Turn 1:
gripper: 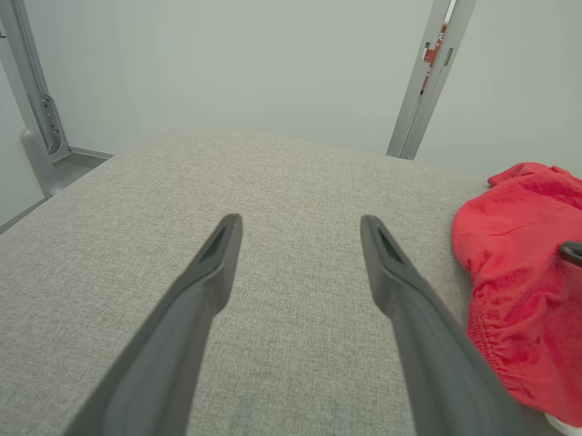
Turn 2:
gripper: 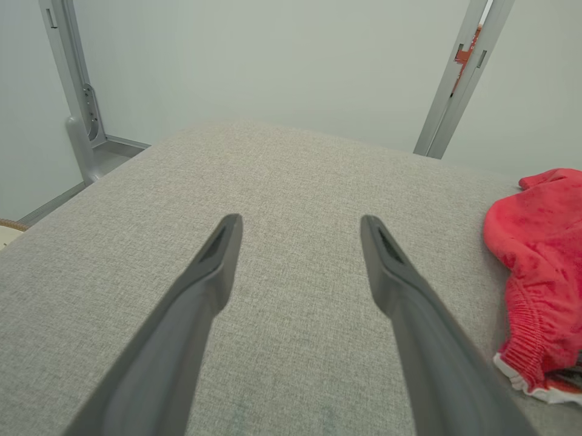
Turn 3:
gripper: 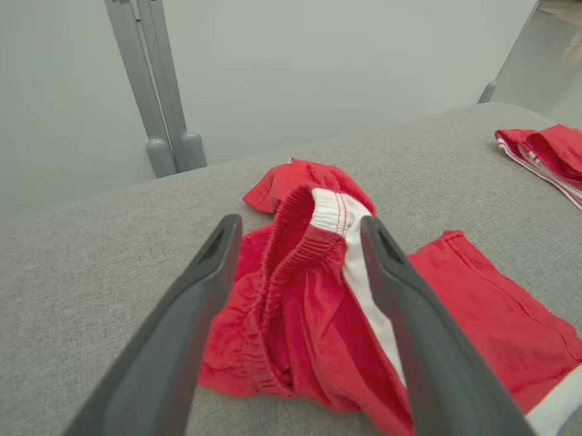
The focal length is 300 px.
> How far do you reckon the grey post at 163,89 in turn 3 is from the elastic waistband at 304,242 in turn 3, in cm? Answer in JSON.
{"result_cm": 48.5}
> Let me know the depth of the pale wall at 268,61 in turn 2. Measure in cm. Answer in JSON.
{"result_cm": 70.7}
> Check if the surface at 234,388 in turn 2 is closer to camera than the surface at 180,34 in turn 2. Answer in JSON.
{"result": true}
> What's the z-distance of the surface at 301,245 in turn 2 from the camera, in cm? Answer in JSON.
{"result_cm": 25.3}
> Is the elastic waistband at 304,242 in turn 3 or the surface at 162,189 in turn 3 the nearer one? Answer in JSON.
{"result": "elastic waistband at 304,242 in turn 3"}
